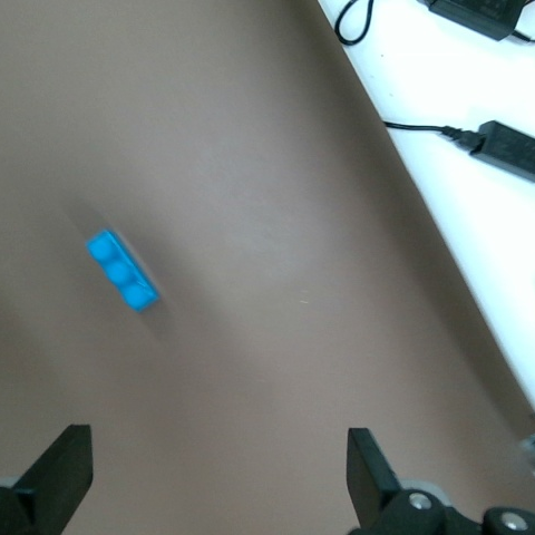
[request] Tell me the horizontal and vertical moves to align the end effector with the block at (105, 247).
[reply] Left 15.2 cm, up 6.1 cm.
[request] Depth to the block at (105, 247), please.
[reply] Approx. 48.8 cm.
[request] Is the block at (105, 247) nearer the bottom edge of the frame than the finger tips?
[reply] No.
